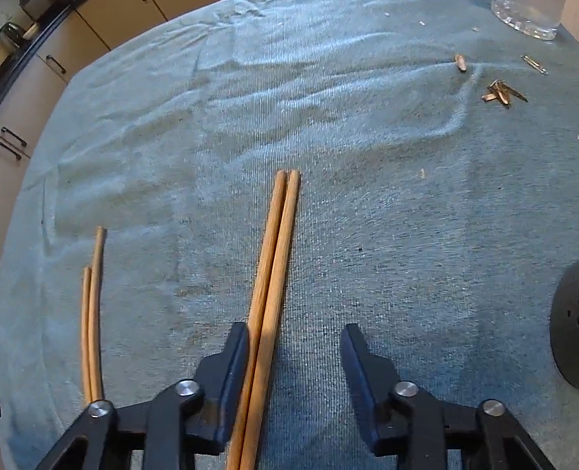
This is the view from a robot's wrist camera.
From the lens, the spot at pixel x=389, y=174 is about 16cm away.
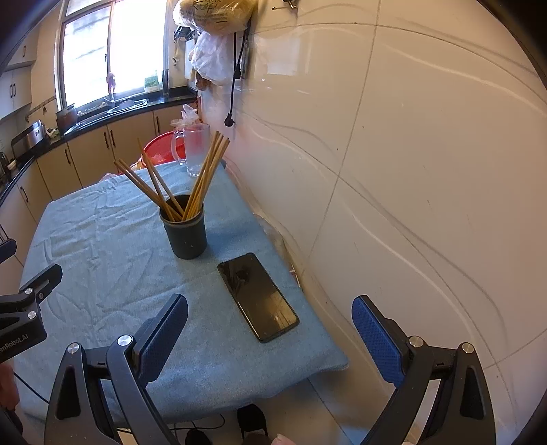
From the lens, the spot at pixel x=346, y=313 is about 46cm away.
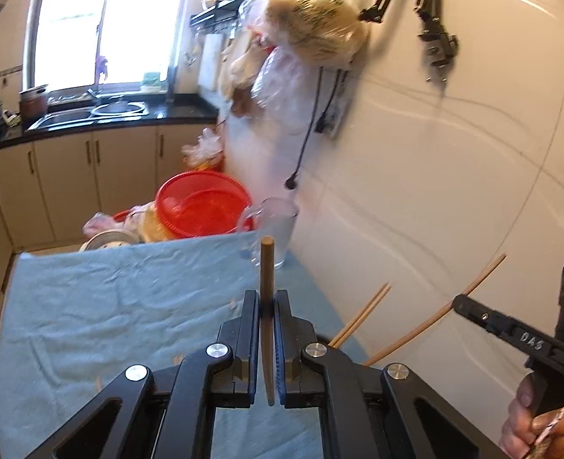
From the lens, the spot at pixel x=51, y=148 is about 93cm away.
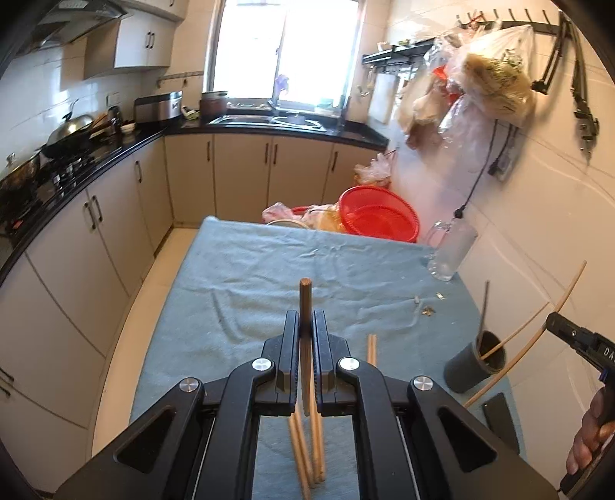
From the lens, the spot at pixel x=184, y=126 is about 119cm away.
